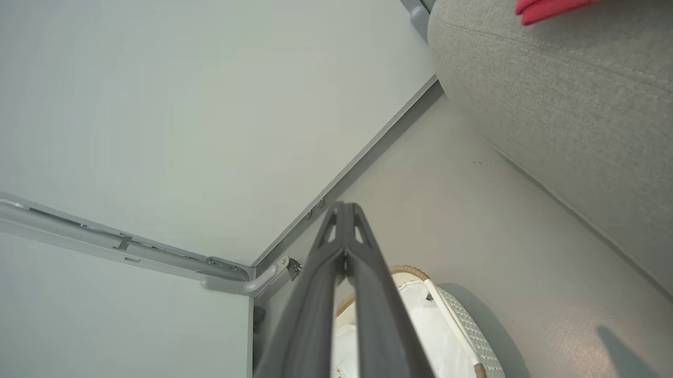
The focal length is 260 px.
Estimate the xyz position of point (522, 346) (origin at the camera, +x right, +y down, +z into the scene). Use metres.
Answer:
(0.282, 0.213, 0.380)

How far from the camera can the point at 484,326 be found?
428 millimetres

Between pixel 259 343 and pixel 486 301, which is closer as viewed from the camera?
pixel 486 301

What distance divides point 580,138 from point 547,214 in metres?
0.30

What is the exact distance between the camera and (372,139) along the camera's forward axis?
2.500 ft

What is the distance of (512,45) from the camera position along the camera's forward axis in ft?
0.72

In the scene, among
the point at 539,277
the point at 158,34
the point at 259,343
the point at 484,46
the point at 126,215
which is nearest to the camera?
the point at 484,46

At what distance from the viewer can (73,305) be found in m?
0.57

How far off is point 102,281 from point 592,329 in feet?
3.29

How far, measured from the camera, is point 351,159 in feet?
2.60

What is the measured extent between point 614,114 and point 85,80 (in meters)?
0.80

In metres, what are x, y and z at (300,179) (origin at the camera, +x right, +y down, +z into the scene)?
(-0.114, -0.086, 0.806)

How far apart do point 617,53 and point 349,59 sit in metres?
0.55

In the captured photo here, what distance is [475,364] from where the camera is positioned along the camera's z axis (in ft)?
0.94

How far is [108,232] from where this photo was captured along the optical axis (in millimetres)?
782

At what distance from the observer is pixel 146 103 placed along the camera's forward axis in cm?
57.2

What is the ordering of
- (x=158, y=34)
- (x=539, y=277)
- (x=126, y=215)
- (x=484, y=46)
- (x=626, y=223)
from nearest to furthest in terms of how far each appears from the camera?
(x=626, y=223), (x=484, y=46), (x=539, y=277), (x=158, y=34), (x=126, y=215)

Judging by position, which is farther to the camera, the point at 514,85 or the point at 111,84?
the point at 111,84

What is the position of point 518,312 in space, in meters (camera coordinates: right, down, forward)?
(0.288, 0.169, 0.402)

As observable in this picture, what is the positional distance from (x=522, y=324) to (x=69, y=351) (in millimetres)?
875

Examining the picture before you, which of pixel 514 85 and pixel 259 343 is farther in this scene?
pixel 259 343

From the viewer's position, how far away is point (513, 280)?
0.42m

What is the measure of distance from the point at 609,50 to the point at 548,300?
14.33 inches
